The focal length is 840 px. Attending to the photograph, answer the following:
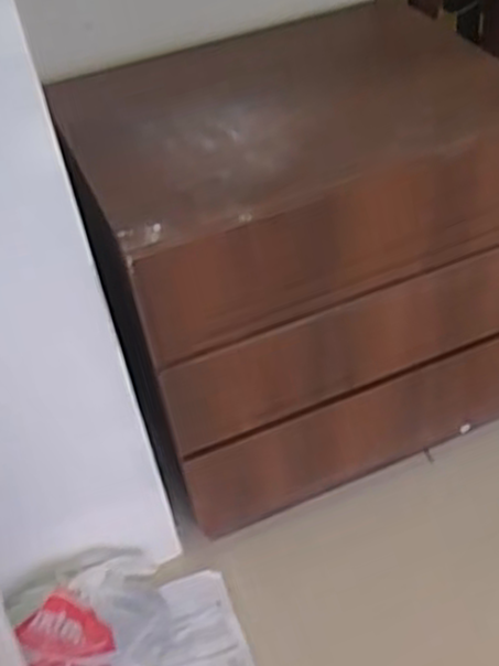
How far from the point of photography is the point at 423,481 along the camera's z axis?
1628 mm

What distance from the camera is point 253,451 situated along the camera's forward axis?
4.694 feet

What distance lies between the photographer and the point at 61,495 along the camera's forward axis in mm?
1474

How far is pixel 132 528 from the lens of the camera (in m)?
1.54

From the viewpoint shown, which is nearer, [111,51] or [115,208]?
[115,208]

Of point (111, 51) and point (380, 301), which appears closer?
point (380, 301)

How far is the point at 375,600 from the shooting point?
1.47 m

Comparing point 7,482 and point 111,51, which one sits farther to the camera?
point 111,51

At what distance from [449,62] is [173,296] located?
683mm

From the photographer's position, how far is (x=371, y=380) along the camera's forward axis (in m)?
1.44

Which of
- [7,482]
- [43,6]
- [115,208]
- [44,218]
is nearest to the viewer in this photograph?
[44,218]

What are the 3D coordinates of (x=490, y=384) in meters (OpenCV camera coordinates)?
(0.462, 0.098, 1.576)

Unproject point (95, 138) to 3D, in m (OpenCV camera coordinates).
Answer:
(-0.254, -0.322, 1.401)

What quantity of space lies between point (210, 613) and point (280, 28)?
3.636 ft

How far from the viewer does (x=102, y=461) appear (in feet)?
4.79

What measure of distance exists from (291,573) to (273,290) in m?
0.59

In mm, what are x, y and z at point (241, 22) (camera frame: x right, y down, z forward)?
(-14, -614, 1653)

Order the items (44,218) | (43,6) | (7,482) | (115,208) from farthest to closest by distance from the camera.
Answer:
1. (43,6)
2. (7,482)
3. (115,208)
4. (44,218)

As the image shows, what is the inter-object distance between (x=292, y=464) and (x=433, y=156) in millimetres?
615

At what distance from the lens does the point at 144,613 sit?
1458 mm

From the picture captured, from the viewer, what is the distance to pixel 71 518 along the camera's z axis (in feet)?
4.93

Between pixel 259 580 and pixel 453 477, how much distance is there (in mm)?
423

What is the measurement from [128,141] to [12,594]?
0.81m
